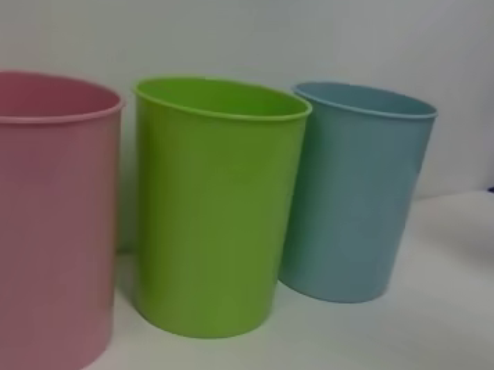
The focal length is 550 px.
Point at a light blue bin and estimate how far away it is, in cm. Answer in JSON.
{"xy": [360, 166], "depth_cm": 53.3}
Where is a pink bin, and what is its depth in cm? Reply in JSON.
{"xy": [33, 182], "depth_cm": 35.3}
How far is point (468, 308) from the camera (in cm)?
62.7
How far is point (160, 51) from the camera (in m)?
0.559
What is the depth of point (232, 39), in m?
0.601
